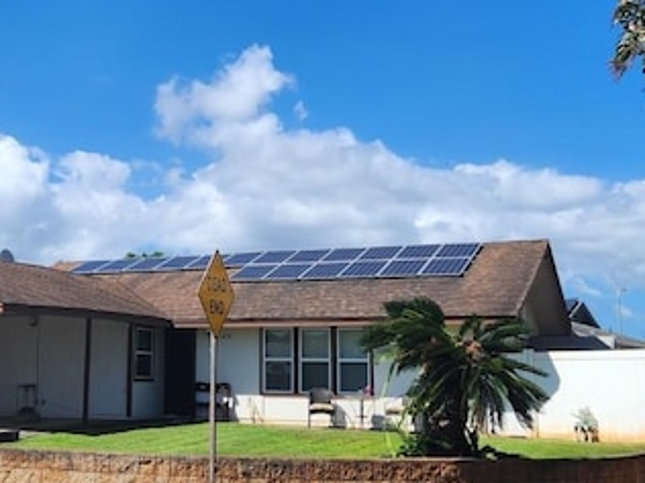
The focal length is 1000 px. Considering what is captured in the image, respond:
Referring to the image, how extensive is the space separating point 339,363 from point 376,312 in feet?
6.04

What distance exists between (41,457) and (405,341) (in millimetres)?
5266

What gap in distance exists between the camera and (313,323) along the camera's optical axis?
76.0ft

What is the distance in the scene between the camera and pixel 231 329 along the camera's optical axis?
24420 millimetres

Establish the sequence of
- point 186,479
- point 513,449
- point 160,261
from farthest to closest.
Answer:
point 160,261
point 513,449
point 186,479

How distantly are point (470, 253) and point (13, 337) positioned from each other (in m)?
11.7

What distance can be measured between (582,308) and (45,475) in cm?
3298

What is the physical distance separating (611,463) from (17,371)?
15.2 metres

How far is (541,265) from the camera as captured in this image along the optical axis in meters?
25.0

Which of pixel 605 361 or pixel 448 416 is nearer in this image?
pixel 448 416

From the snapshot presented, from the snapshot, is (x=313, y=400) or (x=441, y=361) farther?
(x=313, y=400)

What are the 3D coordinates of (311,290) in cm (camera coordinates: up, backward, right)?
(-123, -2507, -29)

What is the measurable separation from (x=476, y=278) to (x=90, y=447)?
10.6 meters

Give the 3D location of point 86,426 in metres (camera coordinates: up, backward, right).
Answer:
(-3.89, -20.80, -4.94)

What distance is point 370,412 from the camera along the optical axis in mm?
22782

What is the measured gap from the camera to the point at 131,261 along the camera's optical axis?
2975cm

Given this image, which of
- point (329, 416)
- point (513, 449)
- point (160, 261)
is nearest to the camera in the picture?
point (513, 449)

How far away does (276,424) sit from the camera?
76.4 ft

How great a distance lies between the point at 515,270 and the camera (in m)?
23.8

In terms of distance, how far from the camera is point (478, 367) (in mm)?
13232

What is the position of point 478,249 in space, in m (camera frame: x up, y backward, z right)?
(-0.21, -25.92, 4.01)

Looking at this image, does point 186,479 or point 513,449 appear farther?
point 513,449

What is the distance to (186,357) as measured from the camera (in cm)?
2553
